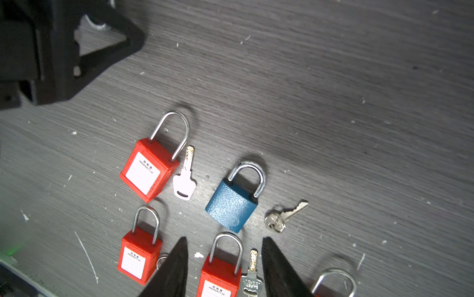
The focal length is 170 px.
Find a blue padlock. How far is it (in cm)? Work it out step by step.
Pixel: (232, 204)
Endpoints: (220, 224), (257, 163)
Size in pixels = sqrt((257 - 220)**2 + (224 - 163)**2) = 71 px
Actual size ~ 6.2 cm
Distance = focal length * actual size / size in pixels = 170 * 6.2 / 71 = 14.8 cm
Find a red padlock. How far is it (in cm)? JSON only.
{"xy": [150, 167], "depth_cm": 15.2}
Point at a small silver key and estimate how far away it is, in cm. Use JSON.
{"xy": [275, 220], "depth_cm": 15.0}
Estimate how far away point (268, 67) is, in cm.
13.0
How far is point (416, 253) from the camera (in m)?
0.13
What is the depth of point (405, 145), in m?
0.12
